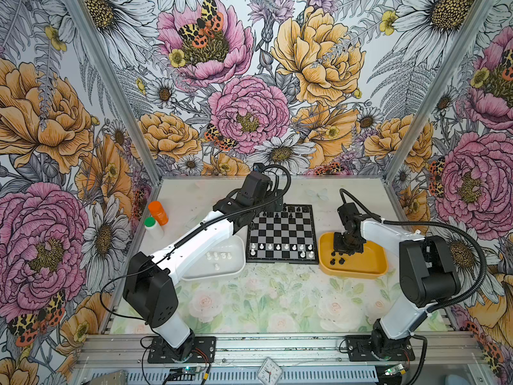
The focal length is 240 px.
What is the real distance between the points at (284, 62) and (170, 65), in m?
0.411
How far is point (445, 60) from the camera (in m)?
0.861
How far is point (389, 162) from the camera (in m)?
1.231
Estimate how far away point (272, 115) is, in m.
1.033
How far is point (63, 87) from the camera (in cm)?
69.9
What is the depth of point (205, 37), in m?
0.817
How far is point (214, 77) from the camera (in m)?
0.916
